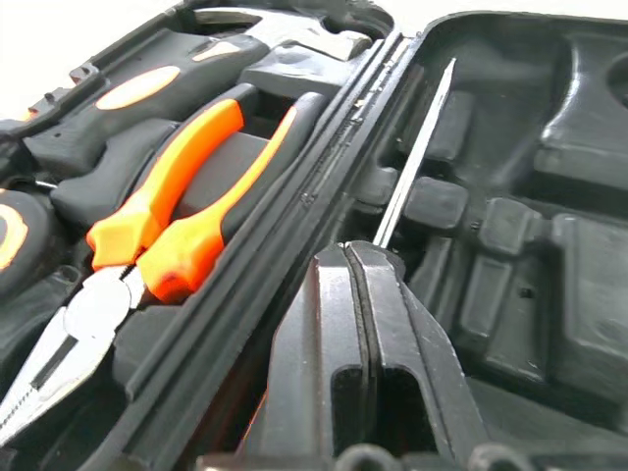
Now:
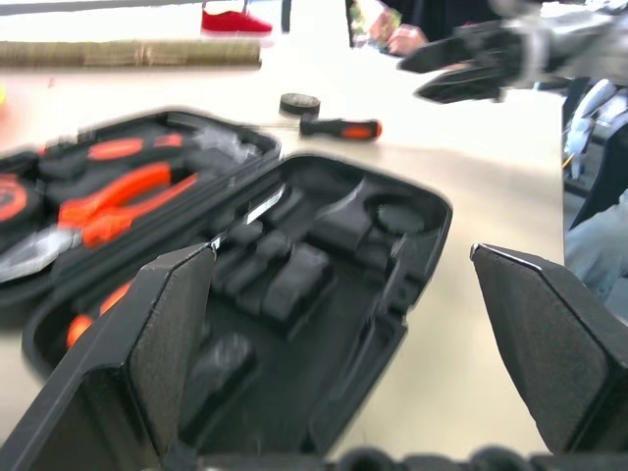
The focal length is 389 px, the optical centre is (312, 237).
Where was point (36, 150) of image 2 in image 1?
[17, 120]
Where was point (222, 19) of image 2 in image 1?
out of view
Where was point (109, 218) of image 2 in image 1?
[179, 231]
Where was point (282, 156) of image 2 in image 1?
[410, 30]
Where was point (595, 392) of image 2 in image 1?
on the gripper
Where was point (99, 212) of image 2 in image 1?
[157, 223]
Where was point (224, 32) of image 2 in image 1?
out of view
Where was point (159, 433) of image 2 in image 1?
on the gripper
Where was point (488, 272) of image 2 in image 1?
on the gripper
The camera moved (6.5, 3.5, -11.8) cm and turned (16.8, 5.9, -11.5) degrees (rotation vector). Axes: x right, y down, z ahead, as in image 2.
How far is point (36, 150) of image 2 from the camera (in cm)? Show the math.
Match in image 1: (17, 120)
Lens distortion: small
With the camera's turn undone = (17, 120) rotated by (-16.8, -5.9, 11.5) degrees = (-9, 172)
Shift in x = -9 − 36 = -45 px
Pixels from centre = -9 − 312 = -321 px
Depth = (focal length × move right − pixels from centre × move ahead) ÷ shift = (389 × 6.5 − (-321) × (-11.8)) ÷ (-45) = (2528.5 − 3787.8) ÷ (-45) = -1259.3 ÷ (-45) = 28.0 cm
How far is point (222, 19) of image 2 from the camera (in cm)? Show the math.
Match in image 1: out of view, so can't triangulate
Depth ≈ 73.5 cm
